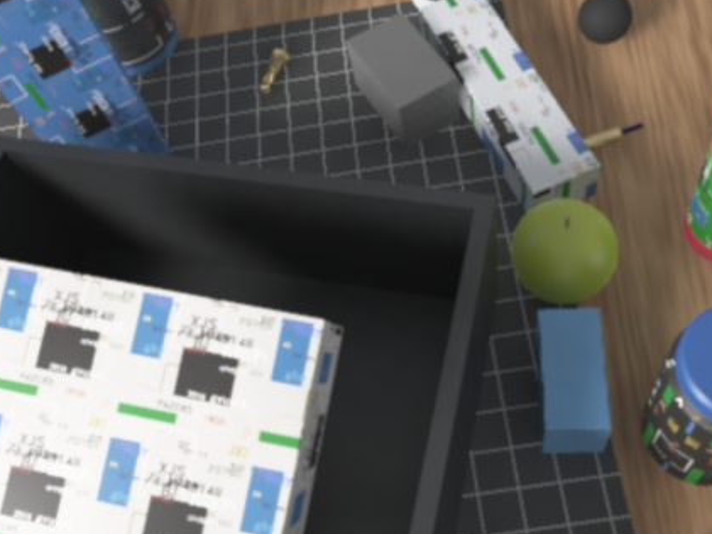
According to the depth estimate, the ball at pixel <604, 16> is 593 millimeters from the camera.
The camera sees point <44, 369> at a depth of 368 millimeters.
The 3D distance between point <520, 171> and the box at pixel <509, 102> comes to 57 millimeters.
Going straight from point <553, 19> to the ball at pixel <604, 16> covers 58 millimeters.
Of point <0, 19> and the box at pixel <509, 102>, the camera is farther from the box at pixel <509, 102>.
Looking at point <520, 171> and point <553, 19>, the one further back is point <553, 19>.
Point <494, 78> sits 578 millimeters from the camera.
